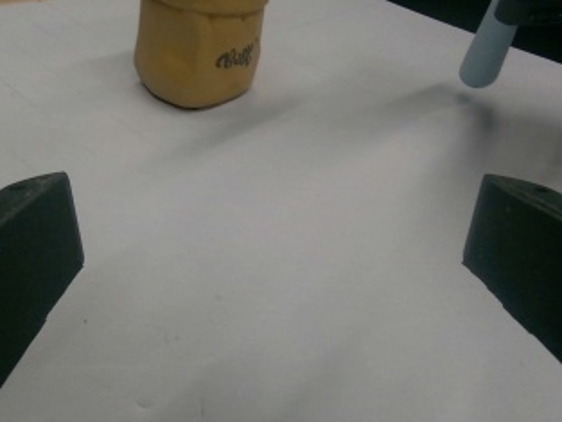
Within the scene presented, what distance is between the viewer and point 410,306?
17.6cm

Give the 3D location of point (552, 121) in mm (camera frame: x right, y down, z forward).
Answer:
(241, -80, 364)

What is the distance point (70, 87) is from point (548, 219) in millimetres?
261

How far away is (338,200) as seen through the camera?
8.57 inches

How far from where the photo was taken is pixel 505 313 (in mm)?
185

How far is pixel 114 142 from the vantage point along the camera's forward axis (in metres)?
0.210

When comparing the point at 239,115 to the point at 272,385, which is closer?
the point at 272,385

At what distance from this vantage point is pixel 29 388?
11.6 centimetres

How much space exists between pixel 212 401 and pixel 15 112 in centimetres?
19.4

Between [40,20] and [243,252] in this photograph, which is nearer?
[243,252]

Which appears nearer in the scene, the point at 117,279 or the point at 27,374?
the point at 27,374

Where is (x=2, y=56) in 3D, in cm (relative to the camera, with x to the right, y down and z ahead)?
(-18.8, -10.5, 25.0)

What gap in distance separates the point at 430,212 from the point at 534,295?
156 mm

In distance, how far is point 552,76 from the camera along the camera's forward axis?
458 millimetres

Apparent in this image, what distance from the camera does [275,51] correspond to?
13.72 inches

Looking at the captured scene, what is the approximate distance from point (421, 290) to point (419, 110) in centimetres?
18.8

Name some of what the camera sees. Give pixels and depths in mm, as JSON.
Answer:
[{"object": "pouch", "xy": [200, 43], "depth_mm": 221}]

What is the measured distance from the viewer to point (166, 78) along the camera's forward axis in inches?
9.16
